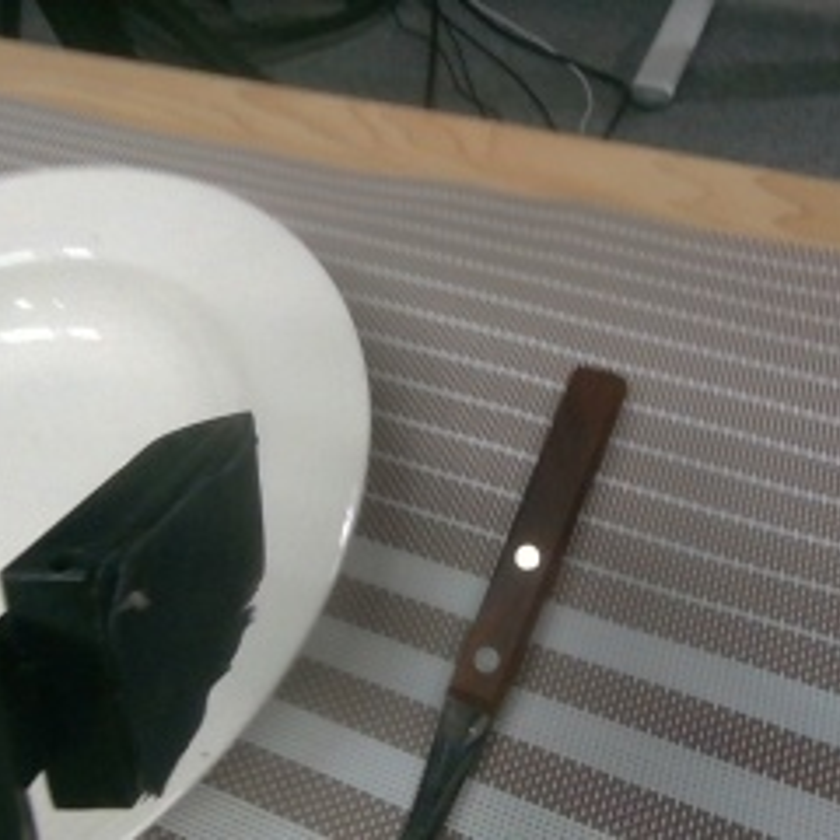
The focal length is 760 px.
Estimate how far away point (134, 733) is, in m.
0.066
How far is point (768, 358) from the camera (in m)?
0.228
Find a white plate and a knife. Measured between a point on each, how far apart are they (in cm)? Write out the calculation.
White plate: pixel (64, 309), depth ≈ 23.5 cm
Knife: pixel (491, 656), depth ≈ 18.0 cm
Difference across the image ≈ 15.9 cm
Depth difference = 23.5 - 18.0 = 5.5 cm
Straight-line distance = √(difference across the image² + depth difference²) = √(15.9² + 5.5²) = 16.8 cm
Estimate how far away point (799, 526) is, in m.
0.197
